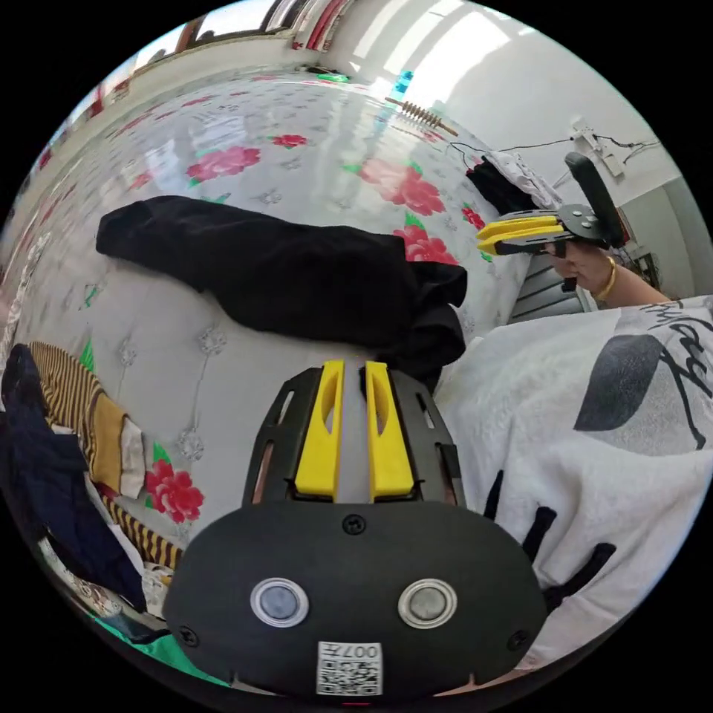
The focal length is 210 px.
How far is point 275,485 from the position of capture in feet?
0.193

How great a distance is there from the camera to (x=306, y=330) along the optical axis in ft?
0.773

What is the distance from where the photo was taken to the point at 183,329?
0.194 metres

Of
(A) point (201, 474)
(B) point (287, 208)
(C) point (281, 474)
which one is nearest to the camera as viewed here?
(C) point (281, 474)

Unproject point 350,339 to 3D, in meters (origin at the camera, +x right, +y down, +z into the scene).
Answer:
(-0.010, -0.028, 0.253)

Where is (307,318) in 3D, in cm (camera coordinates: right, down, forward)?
(-5.9, -5.1, 23.1)

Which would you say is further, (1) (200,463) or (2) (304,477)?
(1) (200,463)

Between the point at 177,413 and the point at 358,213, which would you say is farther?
the point at 358,213

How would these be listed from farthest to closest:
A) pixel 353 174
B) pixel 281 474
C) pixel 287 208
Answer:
pixel 353 174 > pixel 287 208 > pixel 281 474

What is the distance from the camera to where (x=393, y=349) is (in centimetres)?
26.2

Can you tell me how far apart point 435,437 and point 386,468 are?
24 mm

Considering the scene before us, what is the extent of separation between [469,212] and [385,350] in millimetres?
503

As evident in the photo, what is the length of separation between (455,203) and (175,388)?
0.686 m

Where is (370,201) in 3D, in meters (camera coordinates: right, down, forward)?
(0.021, -0.298, 0.321)

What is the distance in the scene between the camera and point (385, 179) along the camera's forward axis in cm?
35.1

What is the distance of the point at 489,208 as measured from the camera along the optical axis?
49.2 centimetres

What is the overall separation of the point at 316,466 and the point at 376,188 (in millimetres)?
474

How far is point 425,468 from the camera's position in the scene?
0.216 ft

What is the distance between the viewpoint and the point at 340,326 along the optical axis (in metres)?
0.242

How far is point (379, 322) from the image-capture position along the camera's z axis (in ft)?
0.811

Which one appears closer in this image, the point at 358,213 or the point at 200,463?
the point at 200,463

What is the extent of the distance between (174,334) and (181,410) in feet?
0.294

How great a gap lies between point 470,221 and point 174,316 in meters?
0.641
